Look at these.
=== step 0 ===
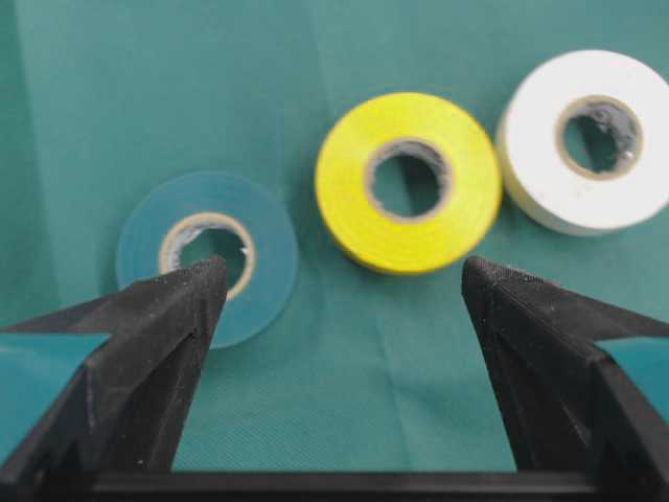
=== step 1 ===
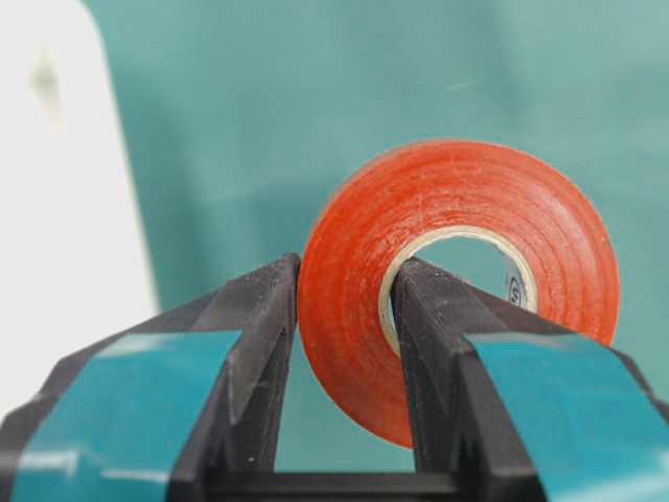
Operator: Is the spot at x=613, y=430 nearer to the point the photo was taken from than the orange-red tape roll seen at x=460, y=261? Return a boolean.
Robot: true
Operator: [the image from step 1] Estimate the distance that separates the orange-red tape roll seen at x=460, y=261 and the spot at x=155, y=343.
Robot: ~17.1 centimeters
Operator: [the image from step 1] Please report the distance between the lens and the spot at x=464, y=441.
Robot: ~8.6 centimeters
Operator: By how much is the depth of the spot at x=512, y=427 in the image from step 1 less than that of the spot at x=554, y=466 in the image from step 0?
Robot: 4.3 centimeters
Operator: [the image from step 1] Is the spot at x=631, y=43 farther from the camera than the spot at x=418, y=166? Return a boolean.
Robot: true
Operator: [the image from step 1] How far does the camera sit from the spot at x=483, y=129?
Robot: ~25.1 centimeters
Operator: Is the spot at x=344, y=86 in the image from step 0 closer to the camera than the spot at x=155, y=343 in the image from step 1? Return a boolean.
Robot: false
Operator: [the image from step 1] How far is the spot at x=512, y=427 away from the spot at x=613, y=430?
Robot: ~1.1 centimeters
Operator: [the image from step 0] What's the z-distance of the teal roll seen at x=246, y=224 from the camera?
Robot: ~26.5 centimeters
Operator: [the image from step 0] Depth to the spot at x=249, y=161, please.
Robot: ~28.8 centimeters
